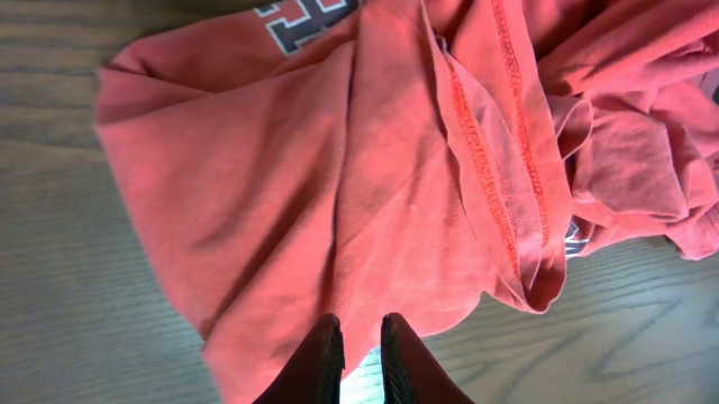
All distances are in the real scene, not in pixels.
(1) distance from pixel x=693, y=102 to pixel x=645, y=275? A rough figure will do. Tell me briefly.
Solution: Looks like 149mm.
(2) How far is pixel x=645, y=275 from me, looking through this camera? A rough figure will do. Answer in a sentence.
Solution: Its depth is about 307mm.
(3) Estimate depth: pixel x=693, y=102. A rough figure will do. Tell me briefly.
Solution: 235mm.
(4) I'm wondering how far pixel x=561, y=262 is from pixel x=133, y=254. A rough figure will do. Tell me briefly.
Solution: About 235mm.
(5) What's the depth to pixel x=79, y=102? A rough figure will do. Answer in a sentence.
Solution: That's 163mm.
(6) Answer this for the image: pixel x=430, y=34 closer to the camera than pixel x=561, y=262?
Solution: yes
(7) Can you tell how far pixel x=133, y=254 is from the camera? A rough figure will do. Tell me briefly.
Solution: Somewhere near 183mm.
